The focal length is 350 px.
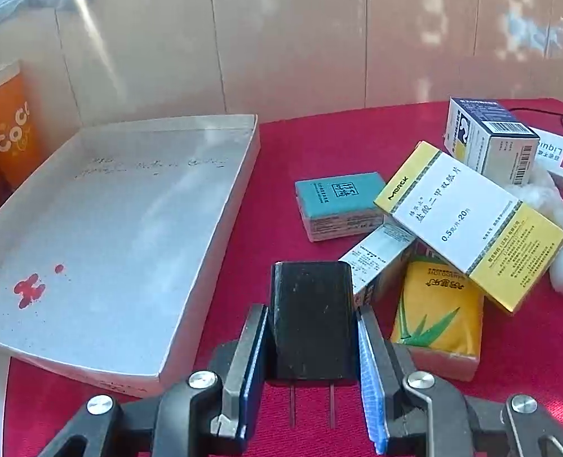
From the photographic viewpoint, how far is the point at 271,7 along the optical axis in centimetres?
36.3

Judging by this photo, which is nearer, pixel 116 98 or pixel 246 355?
pixel 246 355

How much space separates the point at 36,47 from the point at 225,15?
250 mm

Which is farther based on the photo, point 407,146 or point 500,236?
point 407,146

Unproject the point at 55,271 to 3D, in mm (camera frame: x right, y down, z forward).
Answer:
(-202, 39, 260)

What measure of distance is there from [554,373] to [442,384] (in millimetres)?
162

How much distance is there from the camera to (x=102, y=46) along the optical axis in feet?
1.125

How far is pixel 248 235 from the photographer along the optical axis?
284mm

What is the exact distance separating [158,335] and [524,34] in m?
0.687

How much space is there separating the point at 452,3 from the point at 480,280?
1.467 ft

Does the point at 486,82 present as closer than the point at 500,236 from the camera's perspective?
No

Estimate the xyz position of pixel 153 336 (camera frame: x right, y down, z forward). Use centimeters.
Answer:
(-8.6, 7.2, 21.3)

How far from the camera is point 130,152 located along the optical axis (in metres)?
0.400

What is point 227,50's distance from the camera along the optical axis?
38.8 cm

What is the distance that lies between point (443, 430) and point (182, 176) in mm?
345

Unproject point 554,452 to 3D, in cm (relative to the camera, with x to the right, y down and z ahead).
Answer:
(5.6, 4.8, 4.4)

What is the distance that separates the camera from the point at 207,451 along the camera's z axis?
0.066 meters

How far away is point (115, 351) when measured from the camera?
204mm

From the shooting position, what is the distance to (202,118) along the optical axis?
0.384 metres

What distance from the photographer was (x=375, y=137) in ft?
1.309

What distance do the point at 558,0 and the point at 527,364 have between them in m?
0.669

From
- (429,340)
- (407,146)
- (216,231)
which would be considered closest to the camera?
(429,340)

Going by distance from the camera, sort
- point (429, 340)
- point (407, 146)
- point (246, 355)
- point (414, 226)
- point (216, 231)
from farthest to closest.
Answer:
point (407, 146) → point (216, 231) → point (414, 226) → point (429, 340) → point (246, 355)
